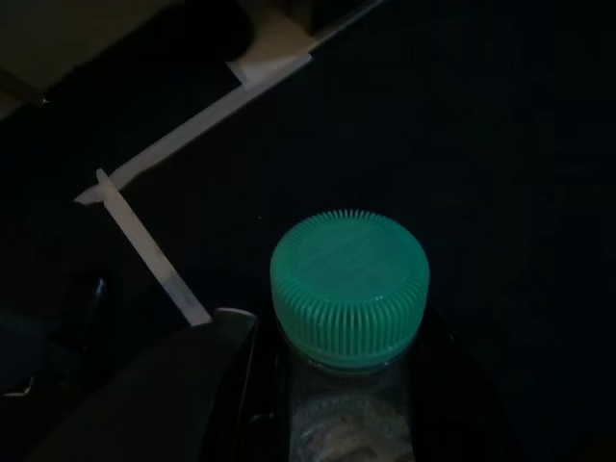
* **the green ribbed cap aperture needed:** 0.028m
* **range to the green ribbed cap:** 0.069m
